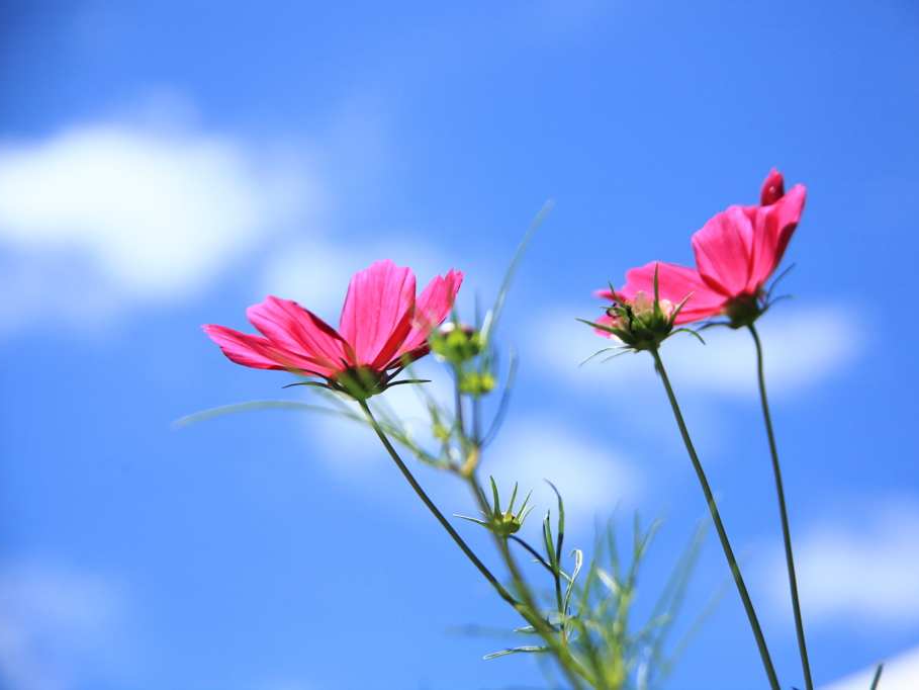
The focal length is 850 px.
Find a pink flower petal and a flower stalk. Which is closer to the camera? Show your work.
Pink flower petal: at (256, 350), depth ≈ 23.9 cm
Flower stalk: at (435, 508), depth ≈ 19.4 cm
Depths: 19.4 < 23.9
Answer: flower stalk
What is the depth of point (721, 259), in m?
0.267
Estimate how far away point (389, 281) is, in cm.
24.9
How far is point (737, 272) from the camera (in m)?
0.265
